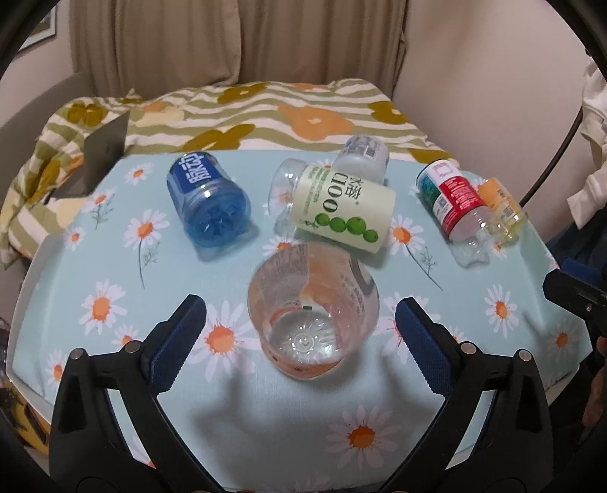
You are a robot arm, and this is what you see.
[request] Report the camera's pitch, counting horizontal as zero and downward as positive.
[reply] 53 deg
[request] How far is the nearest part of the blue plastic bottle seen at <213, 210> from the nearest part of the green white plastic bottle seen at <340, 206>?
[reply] 1.7 centimetres
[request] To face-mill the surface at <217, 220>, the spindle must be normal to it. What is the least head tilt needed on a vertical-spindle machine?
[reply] 86 deg
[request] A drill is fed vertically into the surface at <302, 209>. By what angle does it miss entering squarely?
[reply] 70 deg
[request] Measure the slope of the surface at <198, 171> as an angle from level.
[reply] 3 deg
